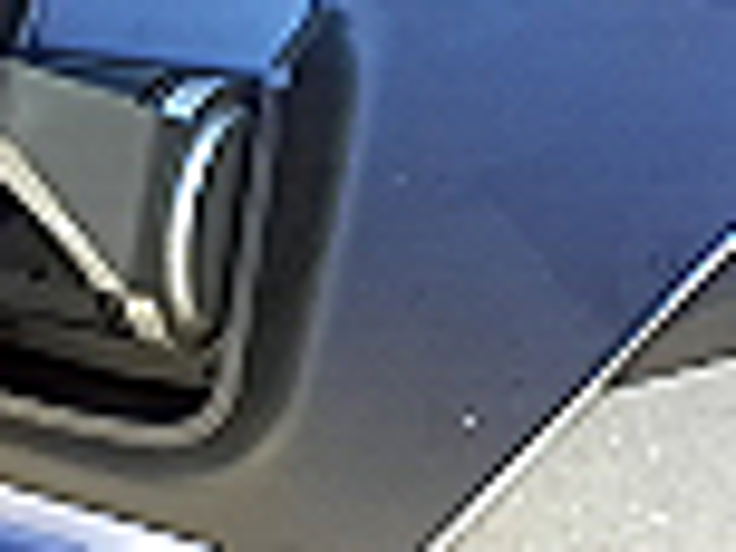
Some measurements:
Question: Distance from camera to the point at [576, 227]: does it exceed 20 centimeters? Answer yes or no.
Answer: Yes.

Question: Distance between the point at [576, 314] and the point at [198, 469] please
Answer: Roughly 19.4 centimeters.

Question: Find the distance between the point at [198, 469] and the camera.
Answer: Roughly 43.0 centimeters.

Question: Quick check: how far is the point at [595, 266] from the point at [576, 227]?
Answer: Roughly 2.0 centimeters.

